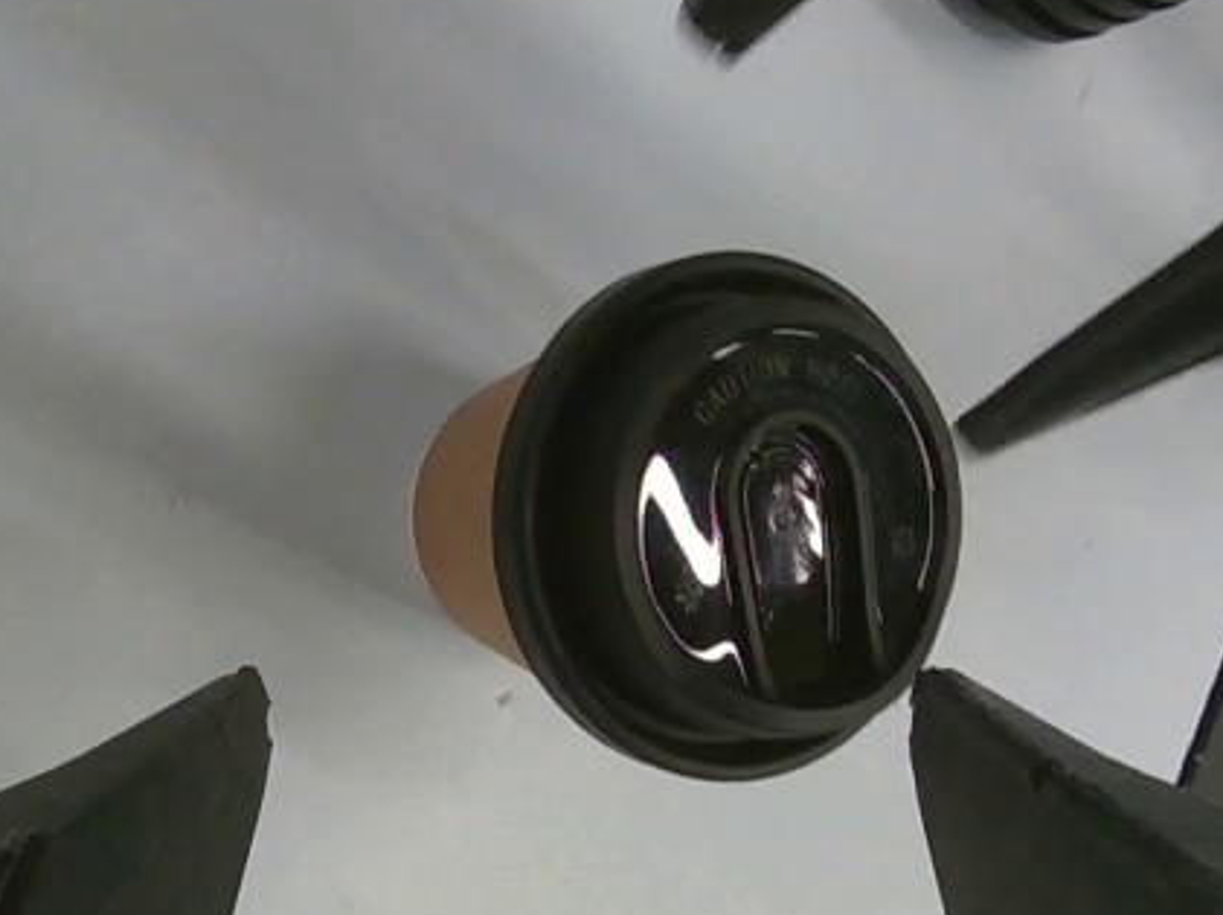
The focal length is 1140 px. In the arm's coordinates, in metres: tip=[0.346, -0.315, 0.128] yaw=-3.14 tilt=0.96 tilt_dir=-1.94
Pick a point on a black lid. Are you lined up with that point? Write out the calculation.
Black lid: pixel (733, 501)
Going straight down, the gripper lands at: (345, 646)
Gap right in the picture: about 0.033 m
Gap up in the picture: about 0.028 m
Picture right, in the arm's axes = (cos(yaw), sin(yaw)) = (cos(-3.14), sin(-3.14)) = (-1.000, -0.002)
Picture up, in the arm's axes = (-sin(yaw), cos(yaw)) = (0.002, -1.000)
Move = gap right * picture right + gap up * picture up = 0.033 * (-1.000, -0.002) + 0.028 * (0.002, -1.000) = (-0.033, -0.028) m
Goal = tip + move = (0.346, -0.315) + (-0.033, -0.028) = (0.313, -0.343) m
Distance to move = sqrt((-0.033)^2 + (-0.028)^2) = 0.043 m
Lined up (within 0.02 m)? 0.043 >= 0.02, so no
